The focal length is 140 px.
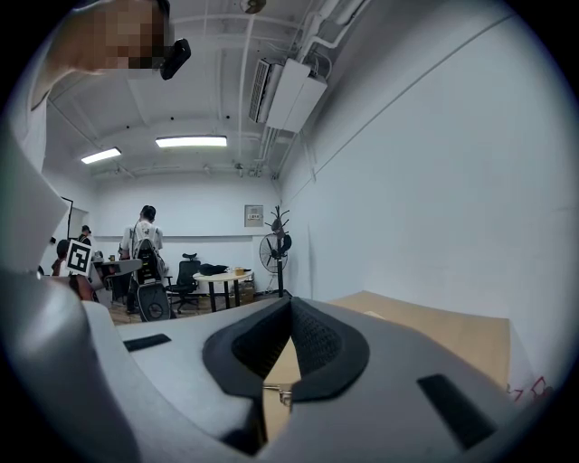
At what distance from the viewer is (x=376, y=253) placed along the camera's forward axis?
3.122ft

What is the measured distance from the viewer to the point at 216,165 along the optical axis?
2890 mm

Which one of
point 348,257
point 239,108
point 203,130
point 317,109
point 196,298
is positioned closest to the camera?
point 348,257

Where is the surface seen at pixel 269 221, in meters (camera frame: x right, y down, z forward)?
(-0.548, -0.226, 3.521)

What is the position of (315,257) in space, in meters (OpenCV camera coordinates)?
(0.355, 0.390, 1.891)

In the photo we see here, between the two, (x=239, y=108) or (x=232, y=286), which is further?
(x=232, y=286)

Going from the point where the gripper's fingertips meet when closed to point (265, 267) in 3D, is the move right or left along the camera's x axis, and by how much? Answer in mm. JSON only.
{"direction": "left", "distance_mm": 528}

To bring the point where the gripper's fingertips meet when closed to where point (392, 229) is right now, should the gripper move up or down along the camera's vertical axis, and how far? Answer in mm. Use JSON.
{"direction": "up", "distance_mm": 57}

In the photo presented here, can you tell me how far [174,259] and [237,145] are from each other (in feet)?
10.13

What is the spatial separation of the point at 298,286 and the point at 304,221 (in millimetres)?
1258

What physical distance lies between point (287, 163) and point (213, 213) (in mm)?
2178

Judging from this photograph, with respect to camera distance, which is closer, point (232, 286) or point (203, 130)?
point (203, 130)

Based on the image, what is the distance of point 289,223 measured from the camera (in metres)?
2.93

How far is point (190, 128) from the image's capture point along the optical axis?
6.409 ft

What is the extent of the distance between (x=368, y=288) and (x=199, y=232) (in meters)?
3.50

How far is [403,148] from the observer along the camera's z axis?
0.68 metres

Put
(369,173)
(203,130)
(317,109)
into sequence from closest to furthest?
1. (369,173)
2. (317,109)
3. (203,130)

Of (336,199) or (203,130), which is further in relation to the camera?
(203,130)

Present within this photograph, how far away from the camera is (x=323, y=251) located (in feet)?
5.58

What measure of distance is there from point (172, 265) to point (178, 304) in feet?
3.27

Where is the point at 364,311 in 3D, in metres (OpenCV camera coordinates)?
(0.443, 0.491, 0.689)

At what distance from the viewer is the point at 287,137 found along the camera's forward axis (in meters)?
2.41

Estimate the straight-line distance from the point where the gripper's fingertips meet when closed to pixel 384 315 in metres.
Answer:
0.84

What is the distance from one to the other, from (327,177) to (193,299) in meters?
3.59

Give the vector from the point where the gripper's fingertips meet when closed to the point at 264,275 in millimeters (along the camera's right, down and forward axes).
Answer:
(-635, 1095, 3197)

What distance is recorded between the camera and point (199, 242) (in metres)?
2.98

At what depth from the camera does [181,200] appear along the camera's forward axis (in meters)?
2.90
